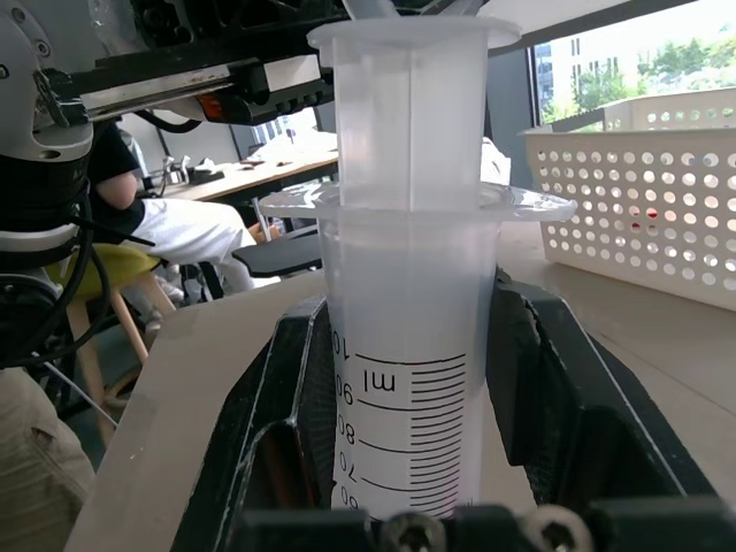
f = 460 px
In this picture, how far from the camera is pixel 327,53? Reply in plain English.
The distance from the camera to pixel 327,53 is 7.9 cm.
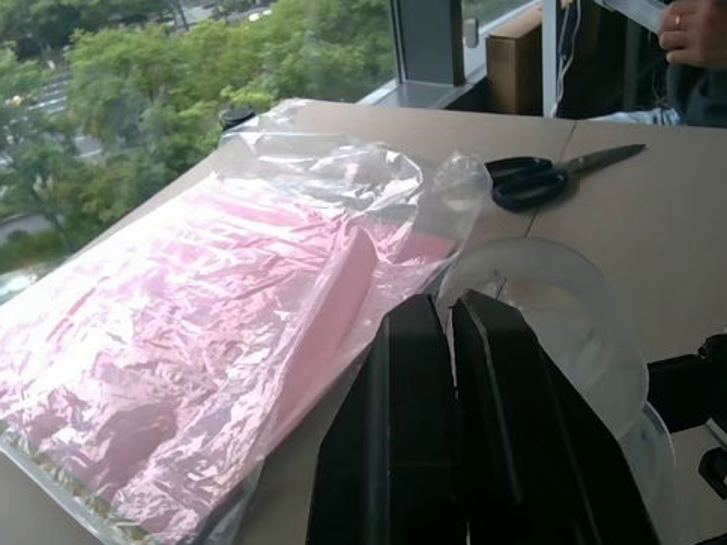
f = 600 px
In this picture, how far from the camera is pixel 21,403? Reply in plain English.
The distance from the camera to pixel 21,403 is 39.2 cm.
